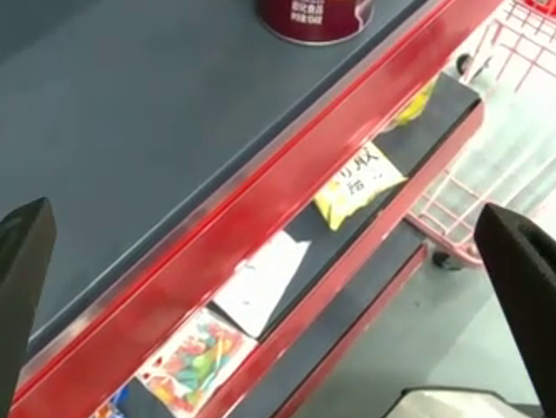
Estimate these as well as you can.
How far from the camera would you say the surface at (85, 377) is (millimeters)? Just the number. 217
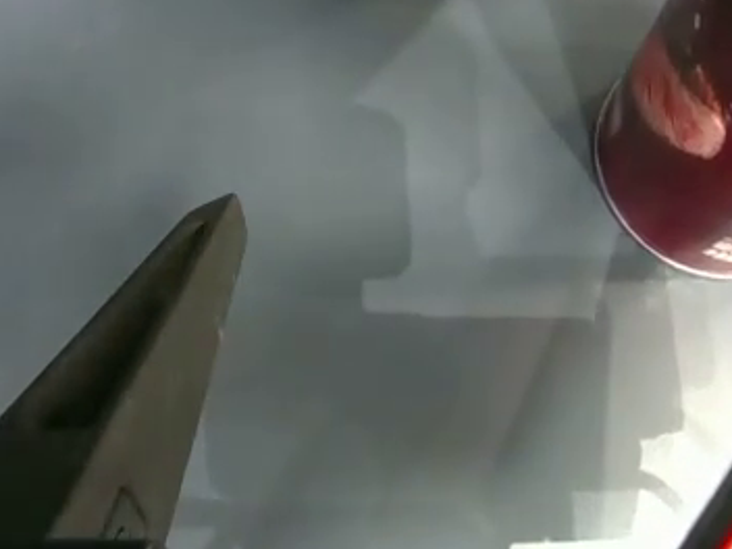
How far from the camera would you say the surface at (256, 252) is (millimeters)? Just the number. 176
